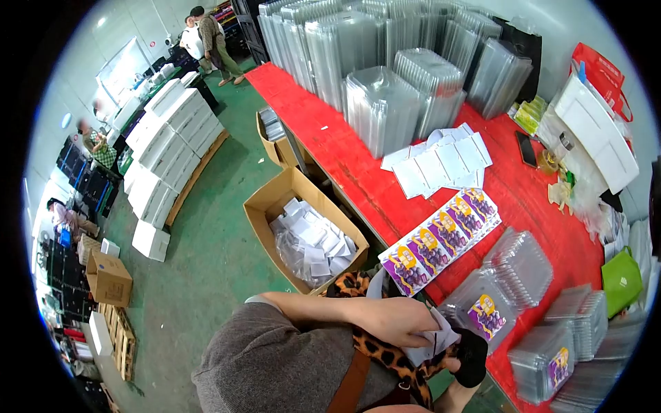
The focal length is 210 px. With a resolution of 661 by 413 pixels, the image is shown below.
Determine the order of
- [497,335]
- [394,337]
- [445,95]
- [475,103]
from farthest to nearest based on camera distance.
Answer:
1. [475,103]
2. [445,95]
3. [497,335]
4. [394,337]

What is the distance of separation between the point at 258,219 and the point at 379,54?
105.1 cm

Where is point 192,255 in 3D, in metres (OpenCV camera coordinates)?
(-1.380, 0.422, 1.512)

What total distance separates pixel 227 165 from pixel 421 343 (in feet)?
7.28

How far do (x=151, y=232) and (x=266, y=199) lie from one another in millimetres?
1482

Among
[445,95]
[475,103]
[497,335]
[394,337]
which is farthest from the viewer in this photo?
[475,103]

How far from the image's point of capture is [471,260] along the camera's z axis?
45.3cm

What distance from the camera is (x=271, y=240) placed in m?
1.17

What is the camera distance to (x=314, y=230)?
4.398ft

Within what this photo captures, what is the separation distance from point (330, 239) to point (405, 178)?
2.776 ft

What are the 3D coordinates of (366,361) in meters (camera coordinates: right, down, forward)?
(0.028, 0.194, 0.217)

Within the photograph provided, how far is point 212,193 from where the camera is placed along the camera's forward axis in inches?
69.51

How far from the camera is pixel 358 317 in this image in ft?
0.89

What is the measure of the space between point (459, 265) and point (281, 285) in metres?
1.30

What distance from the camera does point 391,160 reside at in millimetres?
580

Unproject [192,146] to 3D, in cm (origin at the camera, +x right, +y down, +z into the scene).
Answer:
(-154.7, -63.6, 166.9)

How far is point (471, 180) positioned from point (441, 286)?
12.36 inches

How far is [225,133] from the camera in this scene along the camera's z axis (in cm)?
205.6

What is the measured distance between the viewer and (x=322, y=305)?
0.990 ft

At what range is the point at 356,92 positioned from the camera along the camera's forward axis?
0.48 m

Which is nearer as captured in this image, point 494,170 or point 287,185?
point 494,170

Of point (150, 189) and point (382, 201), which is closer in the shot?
point (382, 201)
